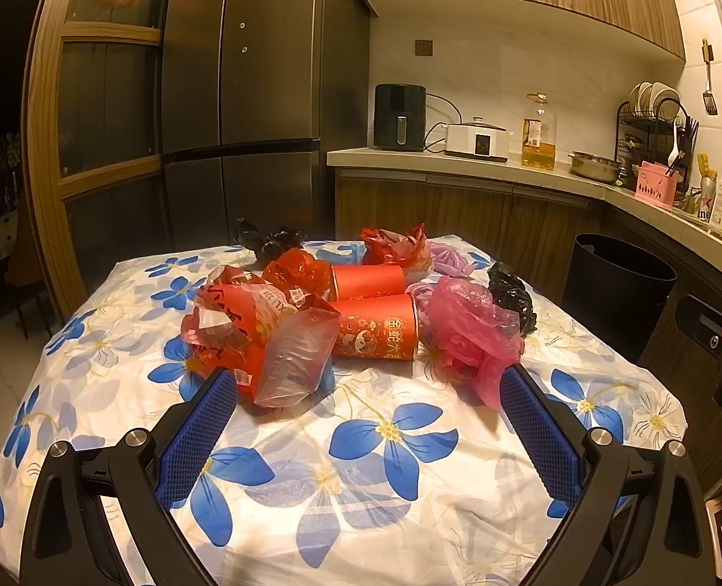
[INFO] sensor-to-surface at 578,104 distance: 43.4 in.
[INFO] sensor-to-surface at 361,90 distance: 49.0 in.
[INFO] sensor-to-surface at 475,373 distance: 11.0 in.
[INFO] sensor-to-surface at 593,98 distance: 41.6 in.
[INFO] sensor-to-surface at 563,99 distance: 44.1 in.
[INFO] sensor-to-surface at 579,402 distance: 10.2 in.
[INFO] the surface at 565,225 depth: 36.4 in.
